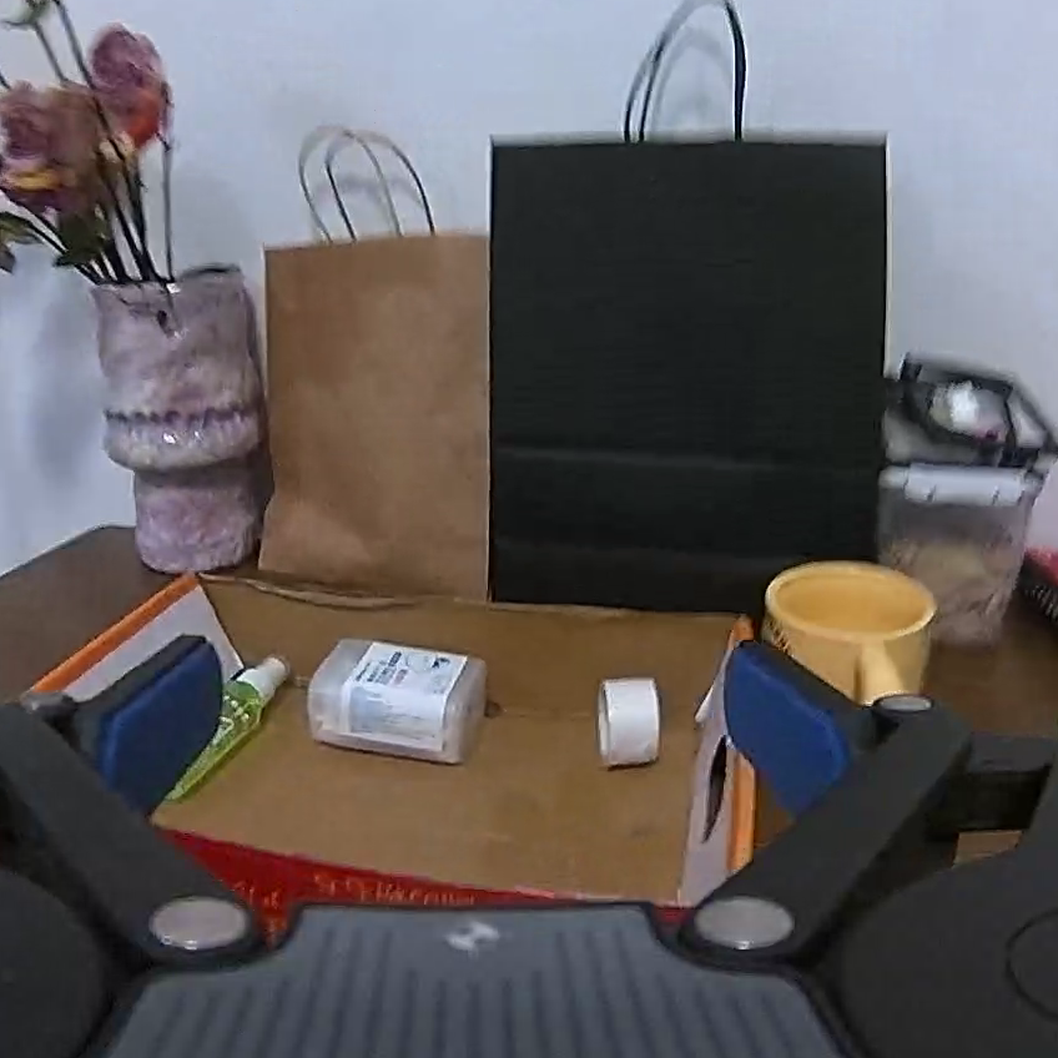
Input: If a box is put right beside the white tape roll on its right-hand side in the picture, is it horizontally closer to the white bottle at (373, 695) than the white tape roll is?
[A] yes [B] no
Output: [B]
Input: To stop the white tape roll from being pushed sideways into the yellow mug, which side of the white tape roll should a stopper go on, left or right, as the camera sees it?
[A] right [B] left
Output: [A]
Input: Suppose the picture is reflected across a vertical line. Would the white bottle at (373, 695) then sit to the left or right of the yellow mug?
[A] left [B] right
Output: [B]
